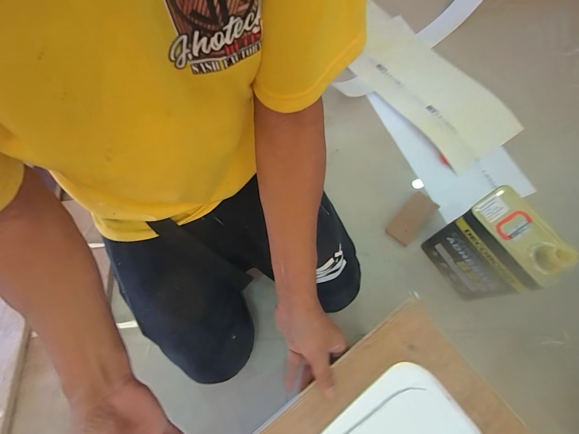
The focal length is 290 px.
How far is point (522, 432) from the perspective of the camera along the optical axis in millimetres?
333

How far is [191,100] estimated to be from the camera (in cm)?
24.6

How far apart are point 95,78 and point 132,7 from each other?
0.170 ft

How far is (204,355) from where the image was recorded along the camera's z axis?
511mm

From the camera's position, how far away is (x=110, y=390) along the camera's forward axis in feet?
1.02

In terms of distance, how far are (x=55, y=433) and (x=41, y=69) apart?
74.6cm

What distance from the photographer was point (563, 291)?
97.5 cm

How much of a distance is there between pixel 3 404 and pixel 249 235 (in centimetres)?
63.5

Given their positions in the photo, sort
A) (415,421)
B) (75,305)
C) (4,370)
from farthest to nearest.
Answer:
1. (4,370)
2. (415,421)
3. (75,305)

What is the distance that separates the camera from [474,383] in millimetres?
352

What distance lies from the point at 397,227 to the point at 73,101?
649mm

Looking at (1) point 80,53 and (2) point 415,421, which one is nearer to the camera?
(1) point 80,53

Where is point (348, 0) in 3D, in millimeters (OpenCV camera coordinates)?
(52, -191, 260)

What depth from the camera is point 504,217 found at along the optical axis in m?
0.47

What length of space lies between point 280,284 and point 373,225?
41.7 cm

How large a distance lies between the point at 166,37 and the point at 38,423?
2.651ft

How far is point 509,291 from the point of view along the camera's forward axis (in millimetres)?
502

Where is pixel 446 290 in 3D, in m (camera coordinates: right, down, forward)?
(0.350, 0.164, 0.634)

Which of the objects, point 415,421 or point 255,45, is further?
point 415,421

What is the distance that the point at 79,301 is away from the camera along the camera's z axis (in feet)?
1.05

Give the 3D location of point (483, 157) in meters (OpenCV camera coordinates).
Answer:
(0.525, -0.159, 0.774)

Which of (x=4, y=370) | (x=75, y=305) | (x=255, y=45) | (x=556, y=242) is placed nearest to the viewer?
(x=255, y=45)
